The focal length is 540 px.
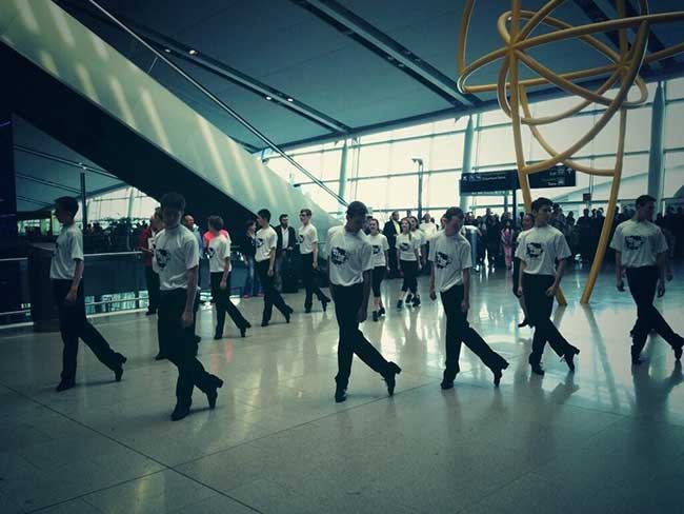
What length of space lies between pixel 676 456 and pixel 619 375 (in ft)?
7.28

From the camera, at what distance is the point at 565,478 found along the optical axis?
125 inches

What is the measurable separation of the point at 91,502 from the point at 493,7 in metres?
19.8

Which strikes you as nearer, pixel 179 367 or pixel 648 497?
pixel 648 497

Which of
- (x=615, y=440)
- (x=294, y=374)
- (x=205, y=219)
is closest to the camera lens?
(x=615, y=440)

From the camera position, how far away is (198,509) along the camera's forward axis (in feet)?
9.56

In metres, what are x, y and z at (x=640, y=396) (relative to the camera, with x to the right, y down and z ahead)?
(2.69, 1.26, 4.83)

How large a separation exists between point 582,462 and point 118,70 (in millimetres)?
9393

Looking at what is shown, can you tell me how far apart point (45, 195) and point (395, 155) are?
18.0 meters

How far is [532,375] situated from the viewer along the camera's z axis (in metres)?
5.68

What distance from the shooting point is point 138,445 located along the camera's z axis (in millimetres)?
3904

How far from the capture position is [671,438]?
3787 millimetres

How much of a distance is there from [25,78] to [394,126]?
78.2 ft

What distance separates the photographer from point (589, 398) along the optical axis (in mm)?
4805

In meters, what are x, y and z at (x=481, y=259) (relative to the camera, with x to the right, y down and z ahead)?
(5.77, 0.11, 22.19)

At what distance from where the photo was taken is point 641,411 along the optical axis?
4418mm

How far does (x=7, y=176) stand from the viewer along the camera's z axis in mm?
9719

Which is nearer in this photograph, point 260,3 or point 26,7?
point 26,7

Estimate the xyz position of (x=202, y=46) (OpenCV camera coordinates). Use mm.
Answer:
(-5996, -9028, 23062)

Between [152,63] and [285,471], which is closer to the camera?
[285,471]

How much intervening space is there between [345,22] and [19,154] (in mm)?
16014

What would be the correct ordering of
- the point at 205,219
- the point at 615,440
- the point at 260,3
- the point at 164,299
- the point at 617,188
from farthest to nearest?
the point at 260,3
the point at 205,219
the point at 617,188
the point at 164,299
the point at 615,440

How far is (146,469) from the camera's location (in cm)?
347
